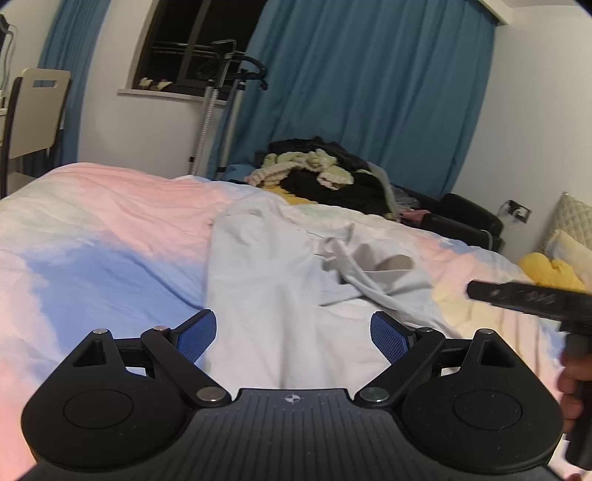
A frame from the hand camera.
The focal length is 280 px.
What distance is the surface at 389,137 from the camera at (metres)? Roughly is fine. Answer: 1.6 metres
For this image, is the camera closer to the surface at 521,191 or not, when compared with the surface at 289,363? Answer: No
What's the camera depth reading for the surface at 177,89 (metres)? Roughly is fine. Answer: 1.4 metres
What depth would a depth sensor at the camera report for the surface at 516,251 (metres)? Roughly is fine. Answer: 1.3 metres
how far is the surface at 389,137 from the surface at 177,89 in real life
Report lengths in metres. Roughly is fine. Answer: 1.4 metres
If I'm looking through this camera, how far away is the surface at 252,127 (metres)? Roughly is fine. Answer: 1.4 metres
